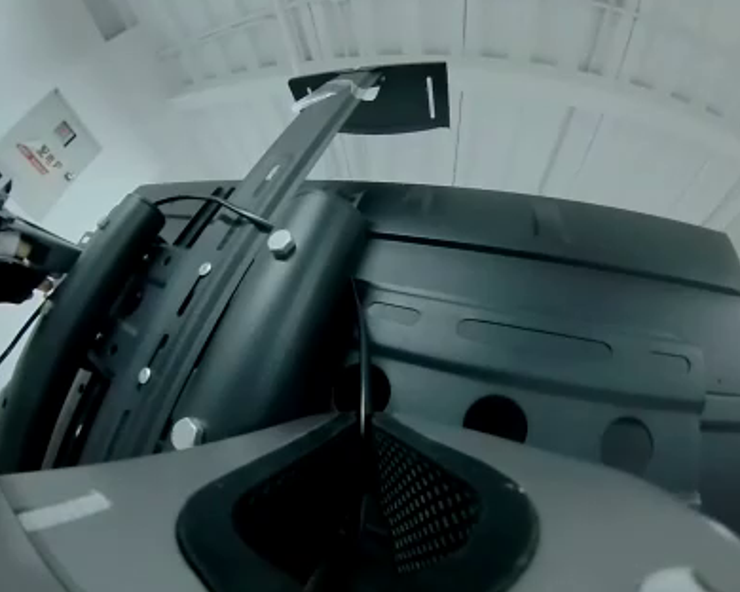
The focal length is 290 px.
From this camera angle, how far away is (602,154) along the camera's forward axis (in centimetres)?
120.5

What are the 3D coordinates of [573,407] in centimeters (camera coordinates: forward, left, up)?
(11.5, -9.6, -5.4)

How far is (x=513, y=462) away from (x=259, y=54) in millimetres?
1969

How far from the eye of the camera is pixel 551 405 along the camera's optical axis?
0.118 metres

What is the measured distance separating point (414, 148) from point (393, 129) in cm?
137.4

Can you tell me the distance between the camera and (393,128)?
41.6 cm

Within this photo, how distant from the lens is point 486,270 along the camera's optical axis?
0.821 ft

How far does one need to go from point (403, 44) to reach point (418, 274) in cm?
143.4

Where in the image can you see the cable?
(365, 384)

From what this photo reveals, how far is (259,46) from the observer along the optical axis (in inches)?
47.46

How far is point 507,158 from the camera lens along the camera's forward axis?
1466mm

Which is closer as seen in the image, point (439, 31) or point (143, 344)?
point (143, 344)

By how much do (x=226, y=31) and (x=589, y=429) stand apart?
2.067 meters

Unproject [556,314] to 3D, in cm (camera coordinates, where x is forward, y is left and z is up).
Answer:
(21.4, -15.5, -1.7)

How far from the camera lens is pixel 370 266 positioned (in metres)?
0.276

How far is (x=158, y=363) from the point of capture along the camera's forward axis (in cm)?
16.9

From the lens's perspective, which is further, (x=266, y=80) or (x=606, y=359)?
(x=266, y=80)

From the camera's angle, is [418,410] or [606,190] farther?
[606,190]
